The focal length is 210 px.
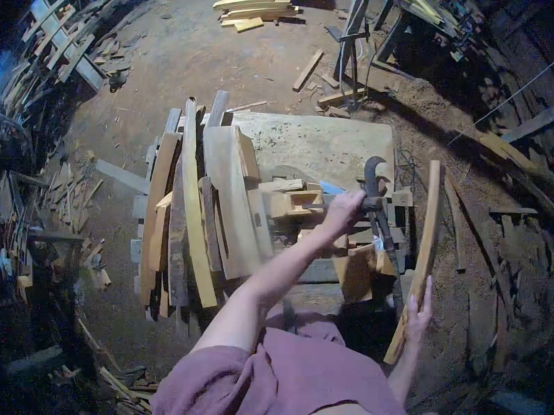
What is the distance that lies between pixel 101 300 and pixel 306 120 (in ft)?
6.473

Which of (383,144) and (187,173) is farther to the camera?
(383,144)

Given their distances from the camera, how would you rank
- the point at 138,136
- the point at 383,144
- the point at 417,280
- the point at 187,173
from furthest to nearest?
1. the point at 138,136
2. the point at 383,144
3. the point at 187,173
4. the point at 417,280

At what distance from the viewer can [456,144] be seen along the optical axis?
140.4cm

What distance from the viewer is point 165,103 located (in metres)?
1.402

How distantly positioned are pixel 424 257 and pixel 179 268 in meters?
0.608

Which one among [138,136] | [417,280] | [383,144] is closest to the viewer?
[417,280]

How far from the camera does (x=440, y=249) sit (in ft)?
3.964

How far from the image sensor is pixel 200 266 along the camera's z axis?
545 mm

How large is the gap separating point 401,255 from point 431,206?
33.2 cm

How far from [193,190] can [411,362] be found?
67.9 centimetres

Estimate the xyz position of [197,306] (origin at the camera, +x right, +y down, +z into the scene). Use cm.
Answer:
(-25.1, 30.5, 57.8)

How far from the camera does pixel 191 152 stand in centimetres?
58.4

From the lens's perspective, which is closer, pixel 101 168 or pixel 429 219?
pixel 429 219

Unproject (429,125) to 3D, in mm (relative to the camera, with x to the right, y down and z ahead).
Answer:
(1347, -739, 1434)

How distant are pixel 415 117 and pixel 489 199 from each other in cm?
101.3

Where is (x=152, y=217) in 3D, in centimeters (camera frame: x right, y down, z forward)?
(-36.3, 2.9, 54.6)

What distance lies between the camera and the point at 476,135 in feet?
4.507

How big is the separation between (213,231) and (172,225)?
12.9 cm

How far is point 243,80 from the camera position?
146.3 centimetres

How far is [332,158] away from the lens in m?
0.698

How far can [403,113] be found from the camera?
4.730 ft

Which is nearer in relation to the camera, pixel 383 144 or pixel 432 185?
pixel 432 185
